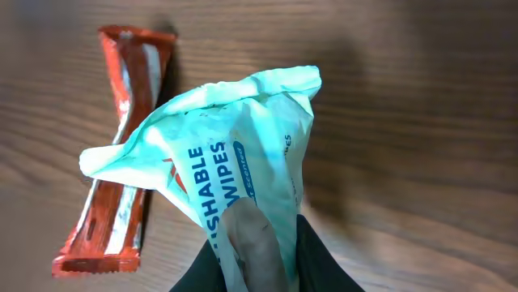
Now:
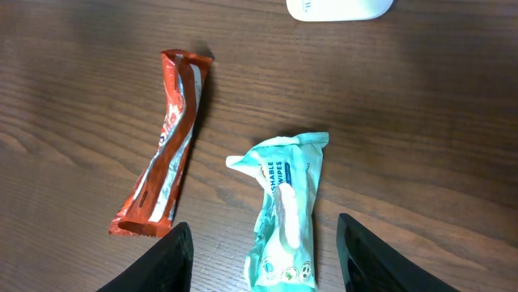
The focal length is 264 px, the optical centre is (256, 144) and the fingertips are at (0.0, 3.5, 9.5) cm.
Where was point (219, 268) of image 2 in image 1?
out of view
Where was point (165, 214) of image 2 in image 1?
[127, 243]
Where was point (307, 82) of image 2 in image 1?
[300, 55]
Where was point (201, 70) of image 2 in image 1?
[160, 52]
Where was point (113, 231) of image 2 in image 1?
[57, 273]
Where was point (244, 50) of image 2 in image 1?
[214, 20]
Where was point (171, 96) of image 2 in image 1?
[118, 89]
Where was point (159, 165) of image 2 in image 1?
[108, 184]
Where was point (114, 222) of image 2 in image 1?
[57, 261]
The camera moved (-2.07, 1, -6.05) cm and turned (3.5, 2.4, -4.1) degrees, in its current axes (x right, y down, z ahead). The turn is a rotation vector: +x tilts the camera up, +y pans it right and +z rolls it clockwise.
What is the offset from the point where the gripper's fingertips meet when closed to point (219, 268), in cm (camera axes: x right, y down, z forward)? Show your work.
Match in image 1: out of view, so can't triangulate
Depth ~ 22.6 cm
Right of the camera = (x - centre x) * depth / focal length = (219 - 256) * 22.6 / 264 = -3.2 cm
Down from the camera = (y - centre y) * depth / focal length = (268 - 144) * 22.6 / 264 = 10.6 cm
From the fingertips = (right, down, depth) - fingertips = (-3.2, 10.6, 22.6) - (0.0, 3.5, 9.5) = (-3.2, 7.1, 13.1) cm
Is that point where the fingertips would close? no
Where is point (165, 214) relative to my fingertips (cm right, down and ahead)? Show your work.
Match in image 1: (127, 243)
Lens distortion: small
Corrected for the turn = (127, 243) rotated by (-3.5, -2.4, 4.1) degrees = (102, 254)
Parallax in x = 102 - 165 = -63 px
Pixels from centre = 102 - 256 = -154 px
Depth = (focal length * move right - pixels from centre * move ahead) / parallax = (264 * (-2.07) - (-154) * (-6.05)) / (-63) = (-546.48 - 931.7) / (-63) = -1478.18 / (-63) = 23.5 cm
Right of the camera = (x - centre x) * depth / focal length = (165 - 256) * 23.5 / 264 = -8.1 cm
Down from the camera = (y - centre y) * depth / focal length = (214 - 144) * 23.5 / 264 = 6.2 cm
From the fingertips = (right, down, depth) - fingertips = (-8.1, 6.2, 23.5) - (0.0, 3.5, 9.5) = (-8.1, 2.7, 14.0) cm
Is that point where the fingertips would close? no
